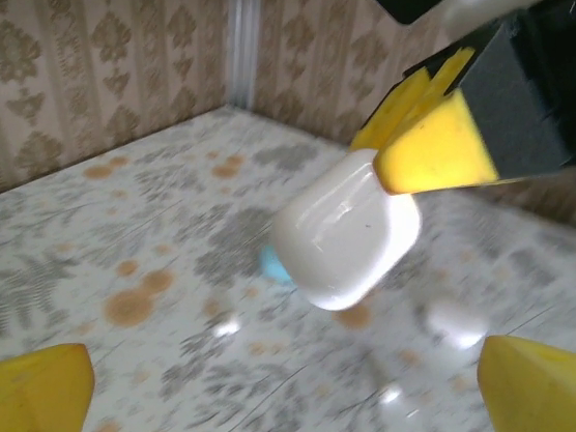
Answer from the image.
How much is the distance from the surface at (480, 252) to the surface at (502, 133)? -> 16.9in
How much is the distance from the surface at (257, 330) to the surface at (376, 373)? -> 4.5in
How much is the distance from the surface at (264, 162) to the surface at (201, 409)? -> 16.4in
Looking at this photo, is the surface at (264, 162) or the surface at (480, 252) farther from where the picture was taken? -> the surface at (264, 162)
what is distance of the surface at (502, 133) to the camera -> 5.6in
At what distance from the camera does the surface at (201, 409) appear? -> 12.4in
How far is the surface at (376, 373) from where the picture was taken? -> 14.2in
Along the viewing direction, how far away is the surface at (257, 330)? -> 15.1in
